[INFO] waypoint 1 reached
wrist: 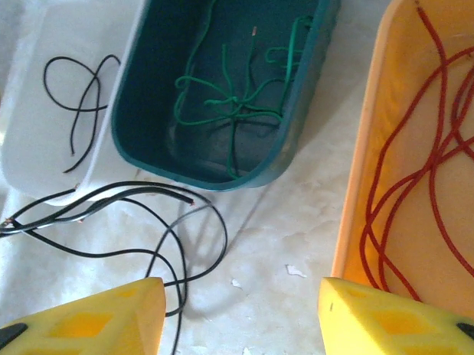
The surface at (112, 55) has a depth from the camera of 0.371 m.
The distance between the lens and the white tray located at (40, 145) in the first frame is 0.359 m.
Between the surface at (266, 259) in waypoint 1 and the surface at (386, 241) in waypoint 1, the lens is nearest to the surface at (386, 241) in waypoint 1.
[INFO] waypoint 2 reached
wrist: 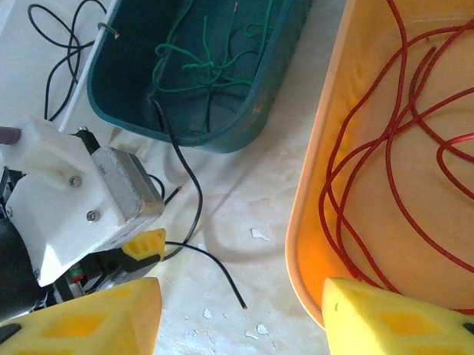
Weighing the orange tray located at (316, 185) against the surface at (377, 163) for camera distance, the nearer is the orange tray located at (316, 185).
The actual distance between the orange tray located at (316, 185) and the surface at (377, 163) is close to 0.064 m.
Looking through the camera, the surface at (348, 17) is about 0.186 m away.
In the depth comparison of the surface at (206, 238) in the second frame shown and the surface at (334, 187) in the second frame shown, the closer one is the surface at (334, 187) in the second frame shown.
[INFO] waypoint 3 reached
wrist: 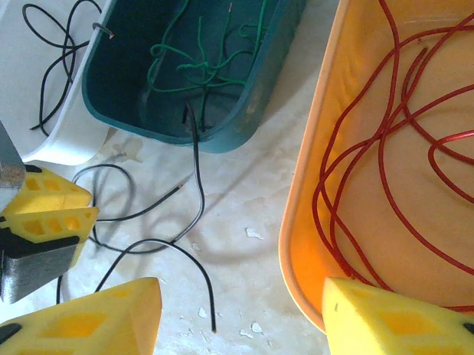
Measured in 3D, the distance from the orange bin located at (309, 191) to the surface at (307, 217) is 0.017 m.
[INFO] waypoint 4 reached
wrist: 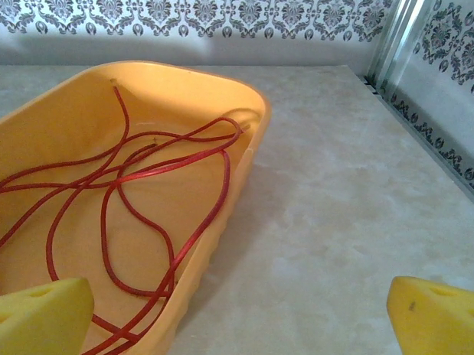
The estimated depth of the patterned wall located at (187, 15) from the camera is 0.396 m.
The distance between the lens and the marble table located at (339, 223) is 0.236 m.
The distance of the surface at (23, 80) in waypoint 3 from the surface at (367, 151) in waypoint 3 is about 0.390 m.
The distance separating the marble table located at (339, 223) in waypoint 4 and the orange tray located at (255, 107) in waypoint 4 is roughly 0.115 m.
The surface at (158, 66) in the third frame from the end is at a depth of 0.313 m.
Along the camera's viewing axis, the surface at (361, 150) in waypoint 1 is 0.167 m out.
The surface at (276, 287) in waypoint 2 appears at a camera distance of 0.231 m.
